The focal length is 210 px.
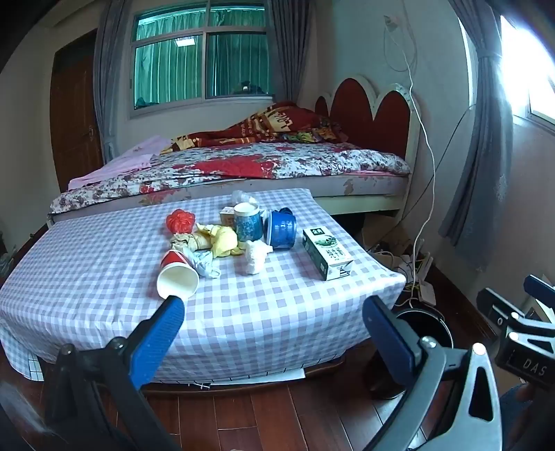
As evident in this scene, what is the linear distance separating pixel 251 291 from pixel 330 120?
67.20 inches

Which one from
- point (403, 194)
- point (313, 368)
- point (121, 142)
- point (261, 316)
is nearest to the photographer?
point (261, 316)

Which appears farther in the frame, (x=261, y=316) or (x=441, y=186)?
(x=441, y=186)

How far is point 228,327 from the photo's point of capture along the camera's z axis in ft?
0.969

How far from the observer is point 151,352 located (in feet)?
0.240

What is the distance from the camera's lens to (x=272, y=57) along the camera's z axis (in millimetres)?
1605

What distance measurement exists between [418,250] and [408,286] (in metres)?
0.291

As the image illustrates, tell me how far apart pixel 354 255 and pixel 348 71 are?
1771mm

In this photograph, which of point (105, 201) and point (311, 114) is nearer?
point (105, 201)

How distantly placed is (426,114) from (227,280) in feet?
4.097

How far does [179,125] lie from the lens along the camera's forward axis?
1.789 metres

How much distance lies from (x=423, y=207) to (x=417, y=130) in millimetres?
434

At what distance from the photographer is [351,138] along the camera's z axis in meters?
1.447

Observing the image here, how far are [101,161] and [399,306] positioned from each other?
269.4 cm

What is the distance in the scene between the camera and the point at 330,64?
152.2cm

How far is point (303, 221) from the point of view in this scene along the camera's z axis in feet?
1.828

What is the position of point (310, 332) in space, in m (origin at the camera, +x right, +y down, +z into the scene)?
(0.070, 0.168, 0.342)

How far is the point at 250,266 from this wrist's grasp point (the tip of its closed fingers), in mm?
239

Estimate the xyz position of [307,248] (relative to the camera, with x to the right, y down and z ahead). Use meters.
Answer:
(0.075, 0.024, 0.431)

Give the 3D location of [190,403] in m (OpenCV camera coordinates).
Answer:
(-0.251, 0.518, 0.472)

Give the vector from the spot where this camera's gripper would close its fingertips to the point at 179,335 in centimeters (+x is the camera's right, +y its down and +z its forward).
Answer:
(-14.0, 11.7, 14.7)

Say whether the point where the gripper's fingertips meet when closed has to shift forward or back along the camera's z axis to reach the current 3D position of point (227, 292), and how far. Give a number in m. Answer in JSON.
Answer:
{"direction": "forward", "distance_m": 0.213}

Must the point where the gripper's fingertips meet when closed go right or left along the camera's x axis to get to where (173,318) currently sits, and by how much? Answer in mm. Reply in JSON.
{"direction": "left", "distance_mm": 52}

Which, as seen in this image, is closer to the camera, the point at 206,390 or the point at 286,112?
the point at 206,390

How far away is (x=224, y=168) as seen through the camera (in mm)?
795

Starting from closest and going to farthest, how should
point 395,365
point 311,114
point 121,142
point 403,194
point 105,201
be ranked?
point 395,365 → point 105,201 → point 403,194 → point 311,114 → point 121,142

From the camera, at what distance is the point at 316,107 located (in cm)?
191.0
